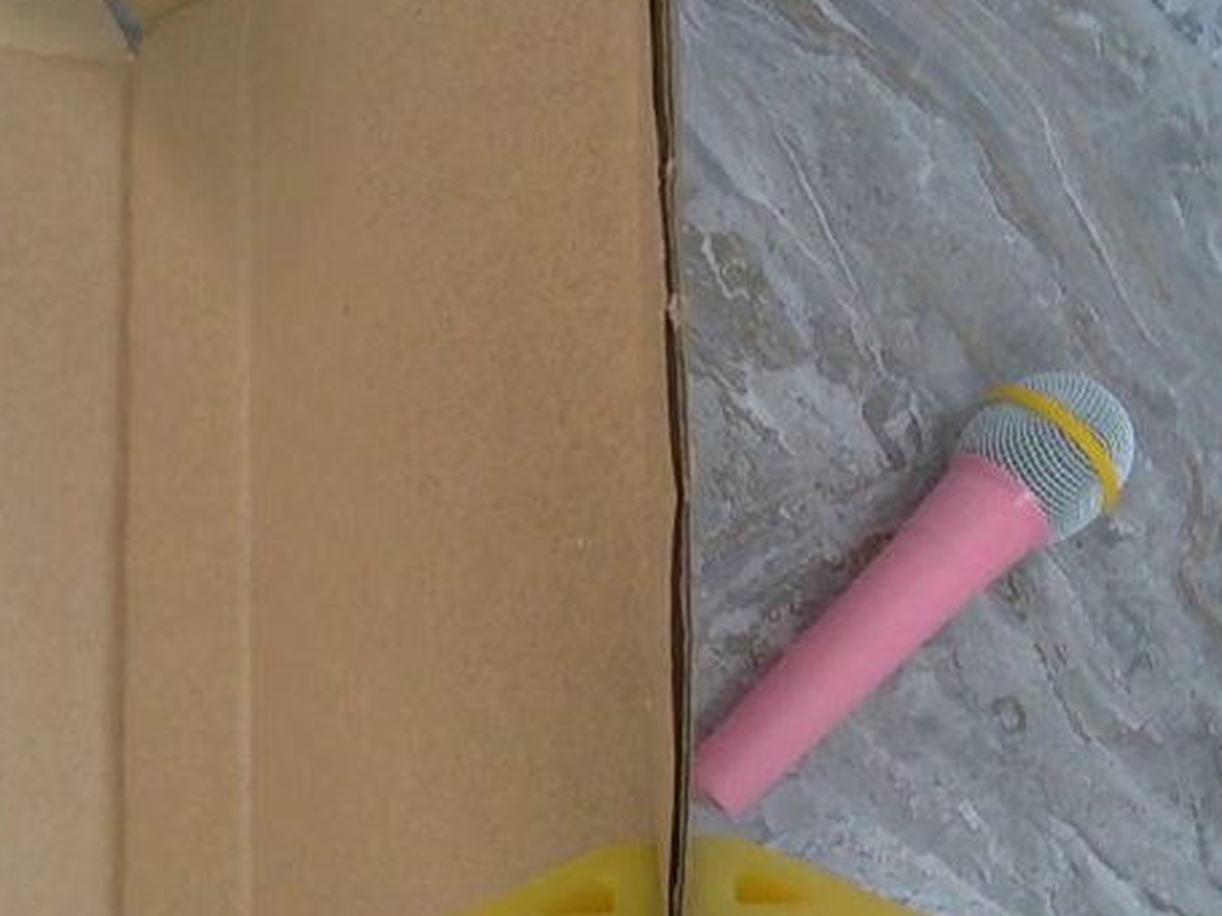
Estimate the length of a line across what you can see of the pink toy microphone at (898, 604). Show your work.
Real size ~ 17.2 cm
Endpoints: (709, 795), (1107, 396)
Size in pixels = sqrt((1107 - 709)**2 + (795 - 396)**2) = 564 px
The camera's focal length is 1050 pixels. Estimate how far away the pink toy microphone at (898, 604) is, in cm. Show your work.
Depth = focal length * real size / size in pixels = 1050 * 17.2 / 564 = 32.0 cm
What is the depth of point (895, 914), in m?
0.076
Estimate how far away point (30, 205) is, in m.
0.279
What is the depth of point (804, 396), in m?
0.346
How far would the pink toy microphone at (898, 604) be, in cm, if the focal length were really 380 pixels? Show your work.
Depth = focal length * real size / size in pixels = 380 * 17.2 / 564 = 11.6 cm
